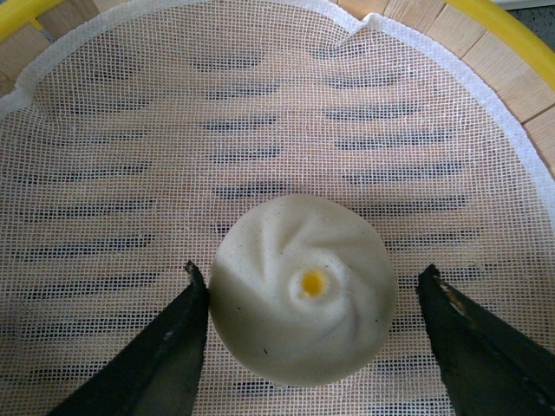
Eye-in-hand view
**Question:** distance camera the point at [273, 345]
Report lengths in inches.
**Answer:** Roughly 3.3 in.

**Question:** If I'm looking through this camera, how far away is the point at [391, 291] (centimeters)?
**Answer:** I'd say 9.1 cm.

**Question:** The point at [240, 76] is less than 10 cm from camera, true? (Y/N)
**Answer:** N.

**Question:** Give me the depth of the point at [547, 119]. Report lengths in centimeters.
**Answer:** About 11.2 cm from the camera.

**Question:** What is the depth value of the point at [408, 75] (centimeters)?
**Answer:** It's about 13.3 cm away.

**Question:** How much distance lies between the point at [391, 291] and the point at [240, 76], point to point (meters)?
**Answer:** Close to 0.096 m.

